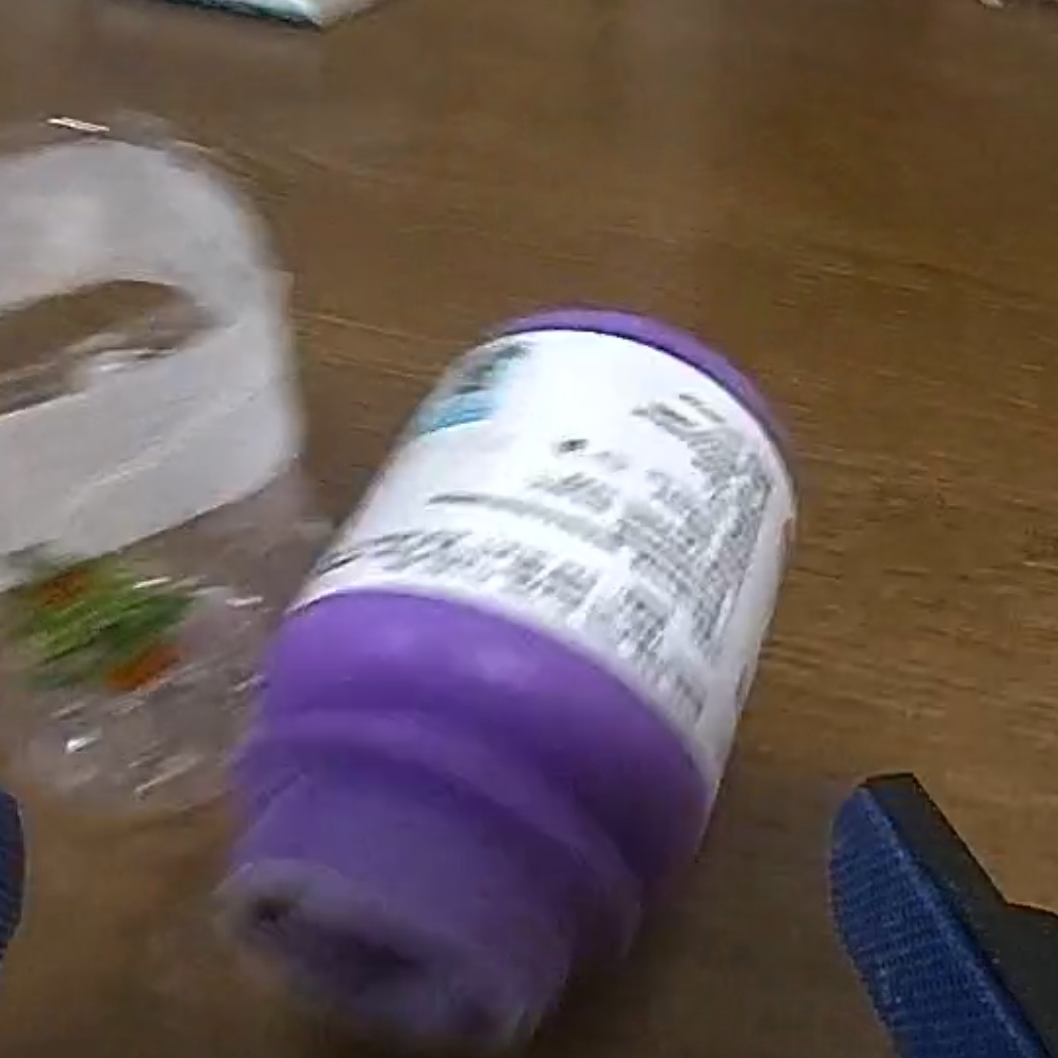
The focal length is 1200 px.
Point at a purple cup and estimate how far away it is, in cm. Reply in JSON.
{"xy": [526, 674], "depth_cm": 13.8}
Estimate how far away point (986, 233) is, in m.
0.319
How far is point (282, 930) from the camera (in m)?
0.136
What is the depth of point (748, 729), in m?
0.199
